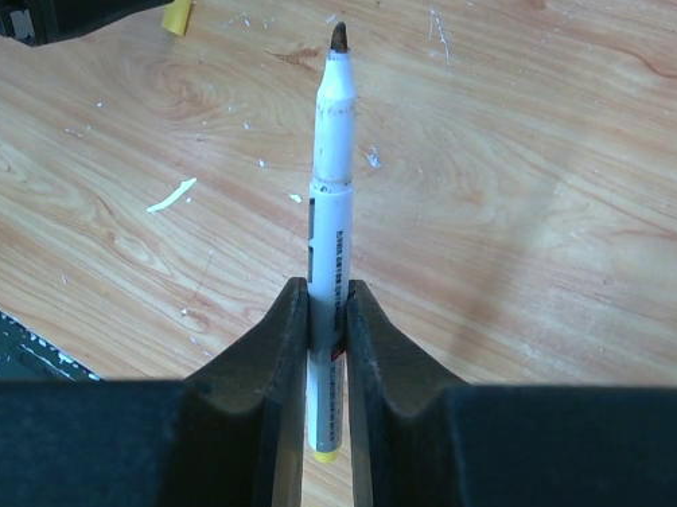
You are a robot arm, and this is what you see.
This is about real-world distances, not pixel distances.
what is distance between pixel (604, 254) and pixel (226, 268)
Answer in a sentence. Pixel (604, 254) and pixel (226, 268) sit about 177 mm from each other.
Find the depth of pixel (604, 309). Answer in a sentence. From the lens, pixel (604, 309) is about 221 mm away.
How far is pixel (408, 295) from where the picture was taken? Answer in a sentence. The camera depth at pixel (408, 295) is 244 mm.
